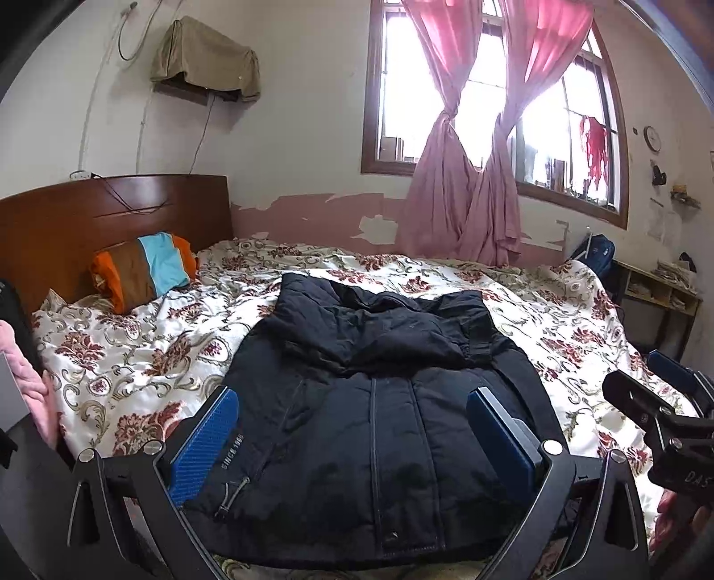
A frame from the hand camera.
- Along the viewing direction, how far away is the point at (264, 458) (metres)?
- 0.281 m
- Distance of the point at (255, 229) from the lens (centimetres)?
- 167.7 cm
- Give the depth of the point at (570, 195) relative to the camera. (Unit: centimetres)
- 115.0 cm
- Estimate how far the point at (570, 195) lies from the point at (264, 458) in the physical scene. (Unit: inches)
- 73.6 in
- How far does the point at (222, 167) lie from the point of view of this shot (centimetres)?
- 152.9 cm
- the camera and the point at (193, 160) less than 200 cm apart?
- yep
